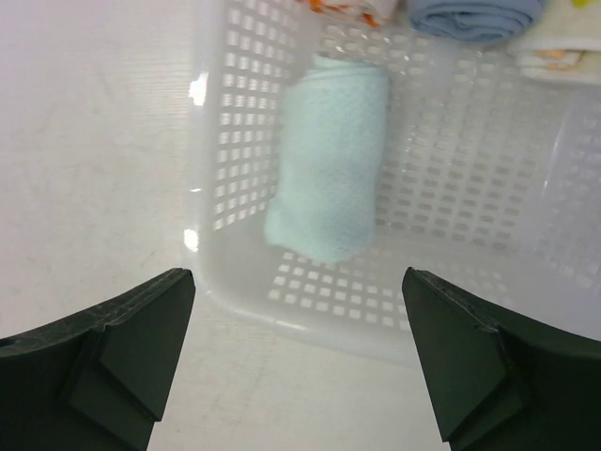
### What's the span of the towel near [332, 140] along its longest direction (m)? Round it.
0.12 m

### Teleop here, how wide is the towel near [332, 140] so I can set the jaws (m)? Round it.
0.06 m

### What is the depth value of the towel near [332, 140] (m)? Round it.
0.22 m

